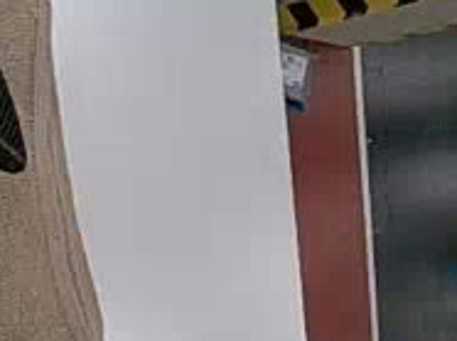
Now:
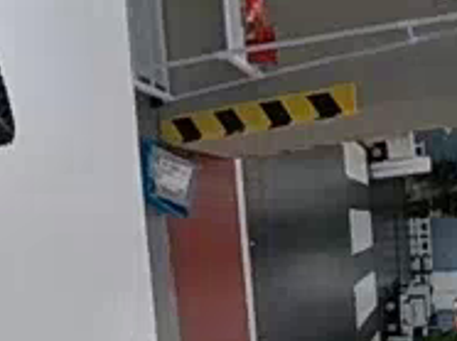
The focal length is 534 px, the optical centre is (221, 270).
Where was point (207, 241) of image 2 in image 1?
[323, 139]
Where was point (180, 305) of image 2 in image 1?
[295, 206]
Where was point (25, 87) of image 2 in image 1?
out of view
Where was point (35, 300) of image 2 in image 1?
[176, 179]
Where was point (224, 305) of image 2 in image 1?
[340, 207]
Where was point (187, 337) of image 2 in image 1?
[302, 239]
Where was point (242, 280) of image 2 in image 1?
[358, 181]
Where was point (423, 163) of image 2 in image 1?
out of view
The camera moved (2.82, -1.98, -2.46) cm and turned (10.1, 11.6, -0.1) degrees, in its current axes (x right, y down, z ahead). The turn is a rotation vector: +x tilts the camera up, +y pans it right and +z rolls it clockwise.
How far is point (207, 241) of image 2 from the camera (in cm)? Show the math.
In image 1: (323, 139)
Lens distortion: small
Without the rotation = (323, 139) rotated by (-10.1, -11.6, 0.1) degrees = (212, 237)
Disparity in x = 212 - 207 = 5 px, too small to triangulate
Depth by eye ≈ 273.9 cm
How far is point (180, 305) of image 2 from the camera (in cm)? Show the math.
In image 1: (295, 206)
Lens distortion: small
Without the rotation = (295, 206) rotated by (-10.1, -11.6, 0.1) degrees = (186, 301)
Disparity in x = 186 - 180 = 6 px, too small to triangulate
Depth by eye ≈ 246.2 cm
